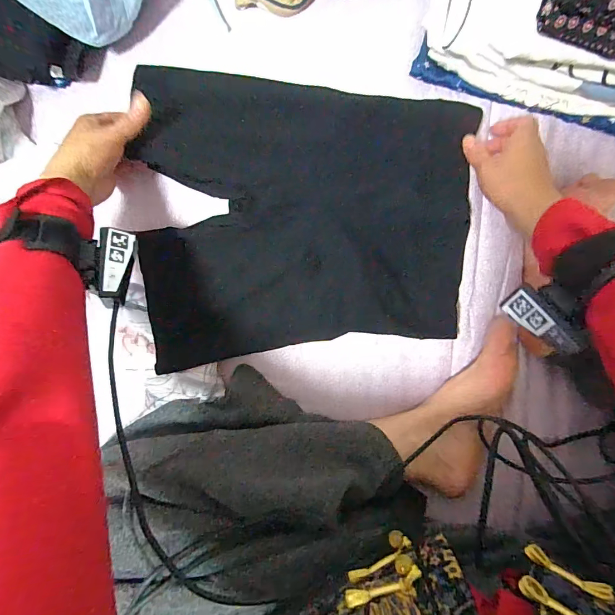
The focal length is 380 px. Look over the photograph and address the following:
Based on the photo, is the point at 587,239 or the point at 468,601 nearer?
the point at 468,601

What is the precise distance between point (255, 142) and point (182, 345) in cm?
24.3

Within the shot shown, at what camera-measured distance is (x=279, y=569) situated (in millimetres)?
329

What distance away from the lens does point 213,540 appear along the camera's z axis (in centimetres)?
32.9

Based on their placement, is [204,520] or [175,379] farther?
[175,379]

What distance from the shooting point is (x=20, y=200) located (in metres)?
0.30

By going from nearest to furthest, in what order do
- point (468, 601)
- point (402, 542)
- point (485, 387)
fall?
point (468, 601) → point (402, 542) → point (485, 387)

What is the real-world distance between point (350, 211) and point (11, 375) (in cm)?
33.5

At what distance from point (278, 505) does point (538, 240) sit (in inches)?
12.91

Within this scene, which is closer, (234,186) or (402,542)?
(402,542)

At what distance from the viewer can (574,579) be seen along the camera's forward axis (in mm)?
212

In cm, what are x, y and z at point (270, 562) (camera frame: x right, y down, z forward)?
(-3.3, 22.5, 33.1)

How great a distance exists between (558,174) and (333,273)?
27.3 cm

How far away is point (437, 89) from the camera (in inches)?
16.14

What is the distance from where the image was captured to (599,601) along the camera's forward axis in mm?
199

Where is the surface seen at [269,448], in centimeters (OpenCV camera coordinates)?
(-3.9, 14.6, 38.9)

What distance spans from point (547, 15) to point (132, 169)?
0.43 metres

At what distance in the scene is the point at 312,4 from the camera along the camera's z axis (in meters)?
0.40

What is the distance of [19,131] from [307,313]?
421mm

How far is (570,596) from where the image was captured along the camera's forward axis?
7.75 inches

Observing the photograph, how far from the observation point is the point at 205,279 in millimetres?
438

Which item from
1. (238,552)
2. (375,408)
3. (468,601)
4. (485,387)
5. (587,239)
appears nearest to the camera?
(468,601)

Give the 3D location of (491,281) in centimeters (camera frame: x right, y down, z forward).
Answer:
(21.1, -3.0, 43.1)
